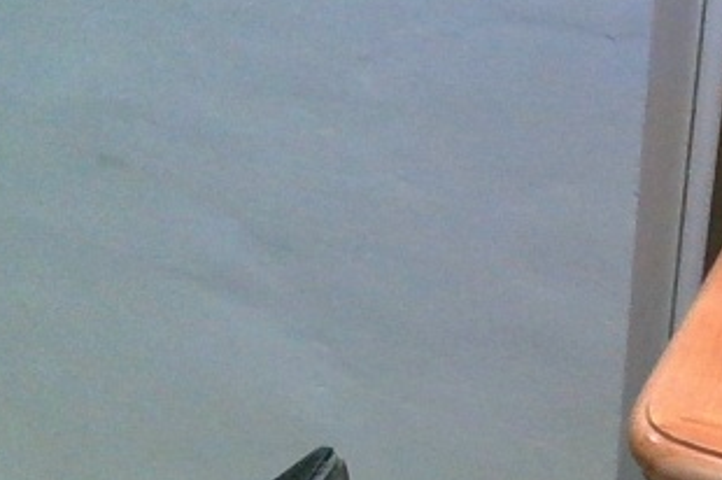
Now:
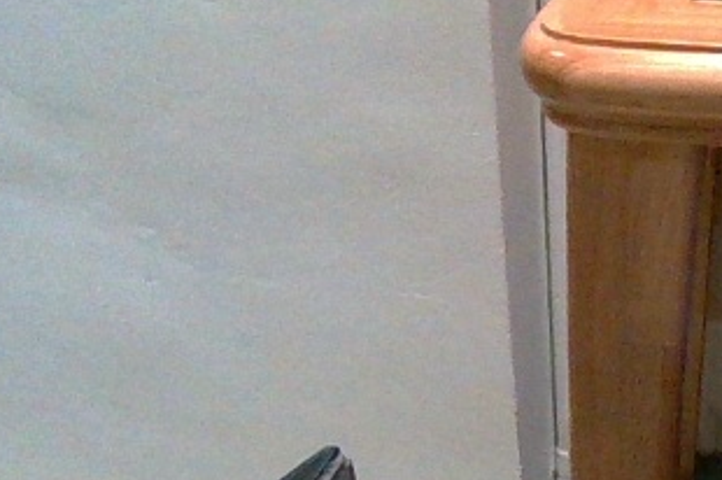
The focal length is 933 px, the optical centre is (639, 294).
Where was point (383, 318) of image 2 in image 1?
[506, 455]
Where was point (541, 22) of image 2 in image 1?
[647, 408]
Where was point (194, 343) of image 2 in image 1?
[345, 441]
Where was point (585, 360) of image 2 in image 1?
out of view
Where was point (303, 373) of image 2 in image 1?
out of view
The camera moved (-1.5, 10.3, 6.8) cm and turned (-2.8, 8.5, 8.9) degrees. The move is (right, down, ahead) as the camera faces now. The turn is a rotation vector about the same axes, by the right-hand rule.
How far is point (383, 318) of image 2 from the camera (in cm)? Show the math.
Same point in image 1: (506, 455)
Lens distortion: small
With the camera's turn undone = (506, 455) rotated by (2.8, -8.5, -8.9) degrees = (387, 443)
Shift in y = 443 − 318 = 125 px
Pixels from centre = 443 − 294 = 149 px
Depth = (focal length × move down − pixels from centre × move ahead) ÷ shift = (933 × 10.3 − 149 × 6.8) ÷ 125 = (9609.9 − 1013.2) ÷ 125 = 8596.7 ÷ 125 = 68.8 cm
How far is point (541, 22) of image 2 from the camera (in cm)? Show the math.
Same point in image 1: (647, 408)
Lens distortion: small
With the camera's turn undone = (647, 408) rotated by (2.8, -8.5, -8.9) degrees = (523, 371)
Shift in y = 371 − 22 = 349 px
Pixels from centre = 371 − 294 = 77 px
Depth = (focal length × move down − pixels from centre × move ahead) ÷ shift = (933 × 10.3 − 77 × 6.8) ÷ 349 = (9609.9 − 523.6) ÷ 349 = 9086.3 ÷ 349 = 26.0 cm
